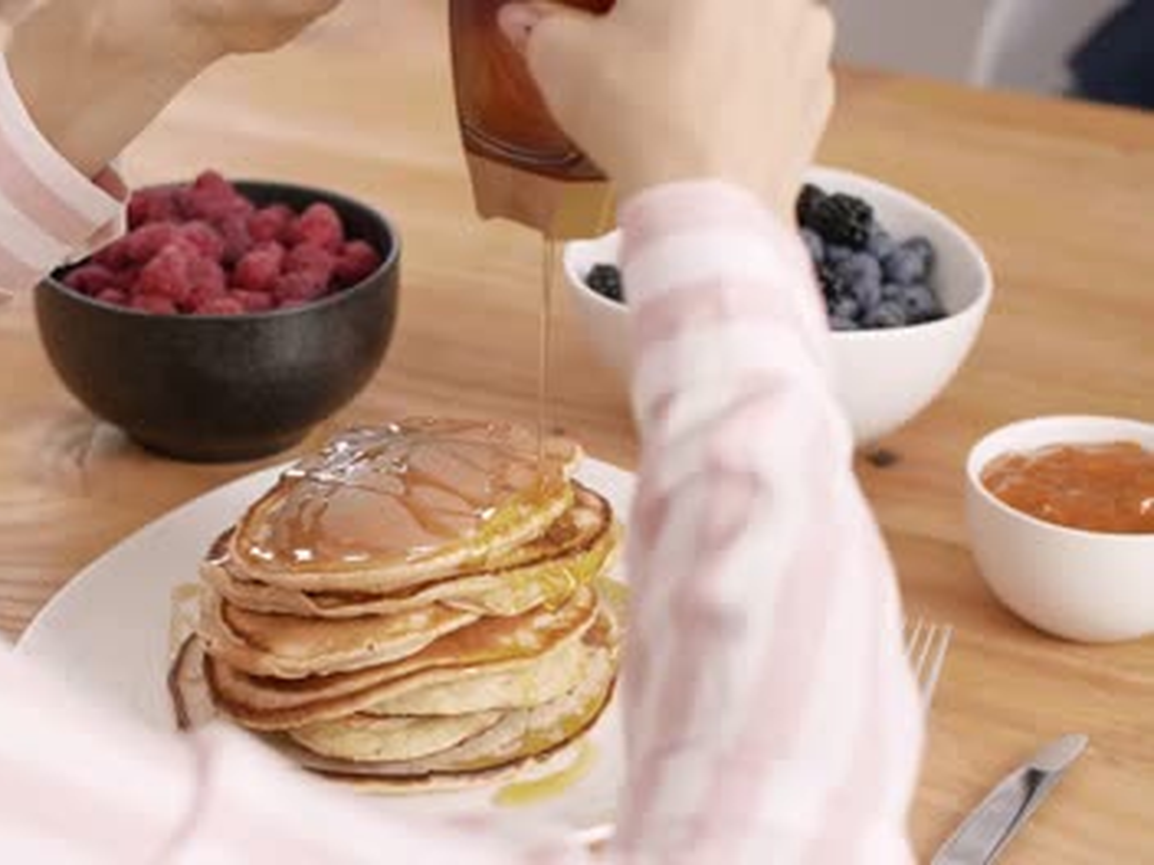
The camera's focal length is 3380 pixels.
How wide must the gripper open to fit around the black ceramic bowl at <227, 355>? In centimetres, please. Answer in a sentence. The black ceramic bowl at <227, 355> is roughly 10.8 cm across.
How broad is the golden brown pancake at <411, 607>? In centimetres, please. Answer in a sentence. The golden brown pancake at <411, 607> is roughly 13.3 cm across.
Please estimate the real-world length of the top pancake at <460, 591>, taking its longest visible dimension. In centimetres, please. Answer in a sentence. From one end to the other, the top pancake at <460, 591> is roughly 11.4 cm.
